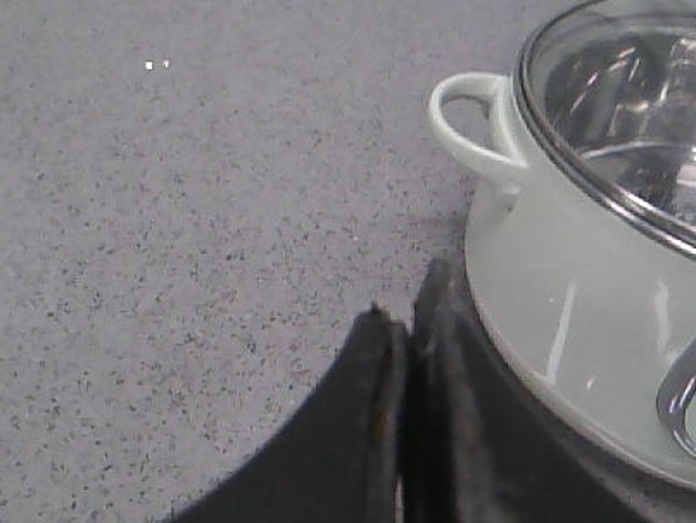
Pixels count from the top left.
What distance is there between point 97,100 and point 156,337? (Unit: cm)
~20.9 cm
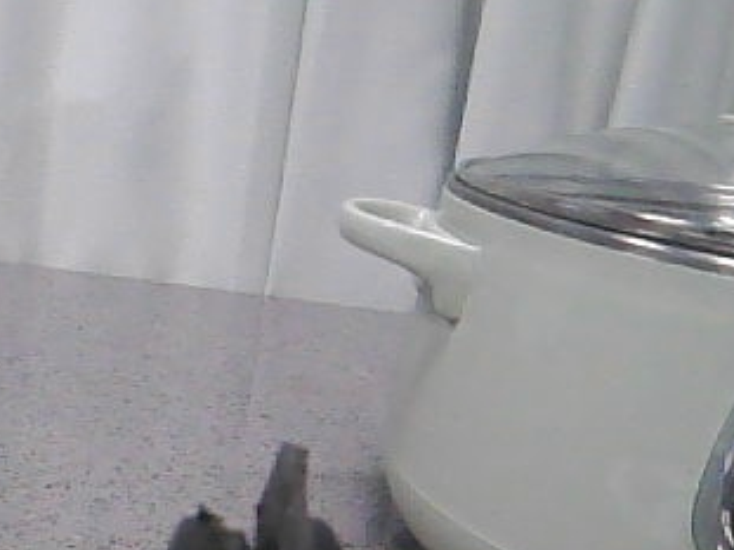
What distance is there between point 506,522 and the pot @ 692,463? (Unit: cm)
~5.9 cm
